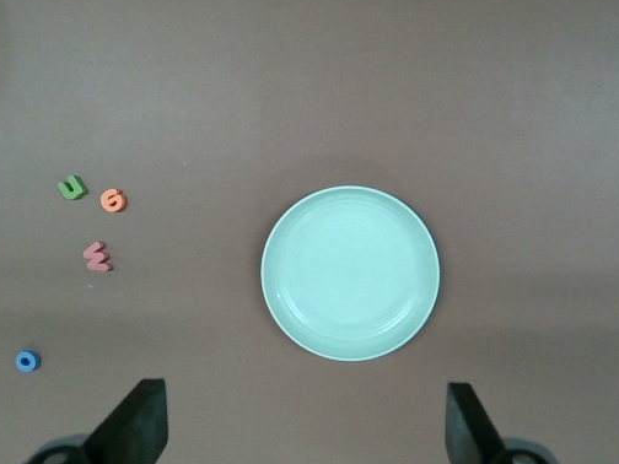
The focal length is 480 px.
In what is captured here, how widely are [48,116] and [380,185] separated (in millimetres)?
392

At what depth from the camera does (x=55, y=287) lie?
592 millimetres

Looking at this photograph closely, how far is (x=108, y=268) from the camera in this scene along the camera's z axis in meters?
0.577

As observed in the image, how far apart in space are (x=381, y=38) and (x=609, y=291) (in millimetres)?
388

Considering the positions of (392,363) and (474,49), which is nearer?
(474,49)

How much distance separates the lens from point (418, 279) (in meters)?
0.532

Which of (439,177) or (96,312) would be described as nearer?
(439,177)

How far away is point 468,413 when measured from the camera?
0.125m

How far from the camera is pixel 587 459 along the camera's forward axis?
55.1cm

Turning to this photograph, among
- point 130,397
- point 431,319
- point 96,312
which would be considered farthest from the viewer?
point 96,312

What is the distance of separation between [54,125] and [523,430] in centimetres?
65.9

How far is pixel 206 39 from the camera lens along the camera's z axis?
0.534 meters

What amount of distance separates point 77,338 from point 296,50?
1.413 ft

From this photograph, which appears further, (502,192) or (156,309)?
(156,309)

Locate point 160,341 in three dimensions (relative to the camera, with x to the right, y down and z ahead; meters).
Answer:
(-0.179, 0.132, 0.588)

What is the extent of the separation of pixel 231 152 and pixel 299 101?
9.7cm

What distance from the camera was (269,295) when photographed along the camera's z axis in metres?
0.543

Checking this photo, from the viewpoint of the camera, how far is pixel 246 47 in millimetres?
530

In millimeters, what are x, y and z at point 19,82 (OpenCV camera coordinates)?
(-334, -172, 563)

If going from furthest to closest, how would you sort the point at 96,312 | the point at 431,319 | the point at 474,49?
1. the point at 96,312
2. the point at 431,319
3. the point at 474,49

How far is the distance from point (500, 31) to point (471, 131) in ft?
0.371

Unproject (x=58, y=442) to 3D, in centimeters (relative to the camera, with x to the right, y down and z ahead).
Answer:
(-31.3, 26.3, 61.9)

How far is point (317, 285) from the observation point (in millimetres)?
551
